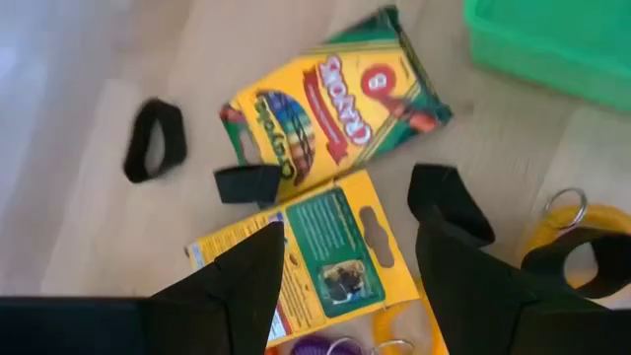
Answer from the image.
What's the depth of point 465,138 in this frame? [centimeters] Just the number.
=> 19.6
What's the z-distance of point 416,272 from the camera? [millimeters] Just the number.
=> 192
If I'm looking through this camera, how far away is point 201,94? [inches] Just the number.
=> 8.8
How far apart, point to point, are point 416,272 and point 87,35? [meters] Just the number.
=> 0.291
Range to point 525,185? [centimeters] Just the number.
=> 19.0
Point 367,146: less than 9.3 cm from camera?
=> No
